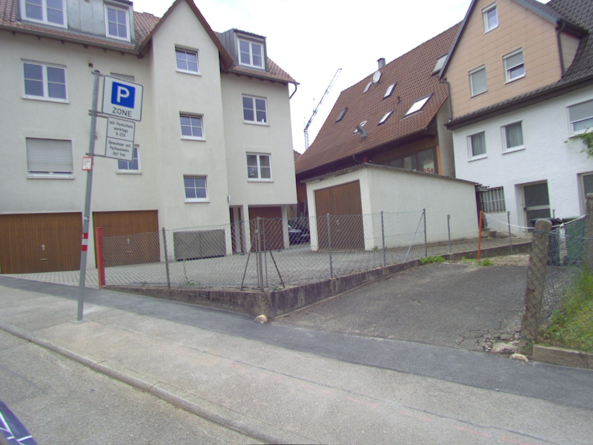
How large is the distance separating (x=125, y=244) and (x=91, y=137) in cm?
420

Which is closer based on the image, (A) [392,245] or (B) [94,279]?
(B) [94,279]

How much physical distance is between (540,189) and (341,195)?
8051 mm

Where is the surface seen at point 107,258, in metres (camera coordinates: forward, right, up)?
(14.15, -7.32, -1.35)

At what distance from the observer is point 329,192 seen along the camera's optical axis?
12.5m

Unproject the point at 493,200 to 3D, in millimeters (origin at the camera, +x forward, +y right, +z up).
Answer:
(15624, 8232, 916)

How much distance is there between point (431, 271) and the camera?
7.06 metres

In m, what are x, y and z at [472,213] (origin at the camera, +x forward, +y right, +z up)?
(13.38, 6.30, 0.32)

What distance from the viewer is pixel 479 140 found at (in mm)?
16088

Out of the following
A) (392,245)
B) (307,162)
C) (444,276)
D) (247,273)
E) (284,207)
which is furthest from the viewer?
(307,162)

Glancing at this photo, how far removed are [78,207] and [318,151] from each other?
1656 centimetres

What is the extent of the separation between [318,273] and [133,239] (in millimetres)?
10527

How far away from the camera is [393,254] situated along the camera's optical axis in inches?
352

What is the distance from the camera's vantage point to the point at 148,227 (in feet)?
49.4

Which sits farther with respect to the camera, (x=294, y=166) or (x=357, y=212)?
(x=294, y=166)

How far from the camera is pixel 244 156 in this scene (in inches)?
691

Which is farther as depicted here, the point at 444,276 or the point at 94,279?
the point at 94,279

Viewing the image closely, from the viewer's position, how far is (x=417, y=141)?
18.5 m

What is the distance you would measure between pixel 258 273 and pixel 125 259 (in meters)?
9.05

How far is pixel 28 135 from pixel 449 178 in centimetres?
1483

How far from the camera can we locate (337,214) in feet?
40.0

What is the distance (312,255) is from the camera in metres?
10.5

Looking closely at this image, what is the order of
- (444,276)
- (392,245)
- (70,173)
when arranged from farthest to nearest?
(70,173) → (392,245) → (444,276)
